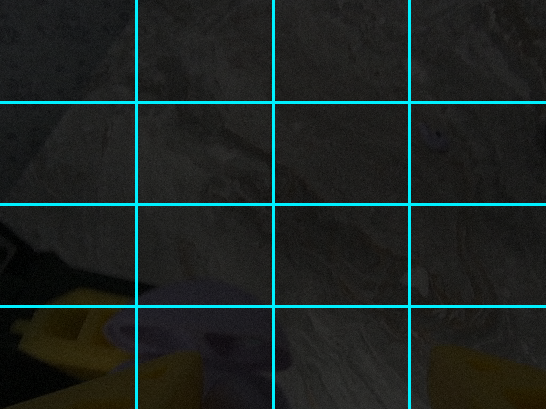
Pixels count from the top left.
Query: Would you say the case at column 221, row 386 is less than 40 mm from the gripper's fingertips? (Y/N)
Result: Y
